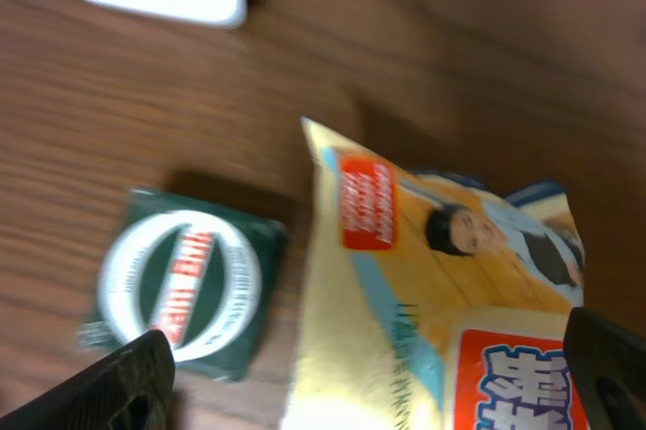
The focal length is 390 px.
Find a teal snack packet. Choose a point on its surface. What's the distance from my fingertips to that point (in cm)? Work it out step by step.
Where the fingertips would meet: pixel (355, 355), depth: about 9.5 cm
Teal snack packet: pixel (186, 282), depth: about 14.7 cm
Ahead = object depth - fingertip depth = 14.7 - 9.5 = 5.2 cm
Right of the fingertips: about -6.5 cm
Down from the fingertips: about -0.8 cm
Straight-line distance = sqrt(ahead^2 + right^2 + down^2) = sqrt(5.2^2 + (-6.5)^2 + (-0.8)^2) = 8.4 cm
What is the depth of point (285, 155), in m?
0.18
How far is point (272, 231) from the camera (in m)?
0.16
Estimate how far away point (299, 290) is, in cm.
17.5
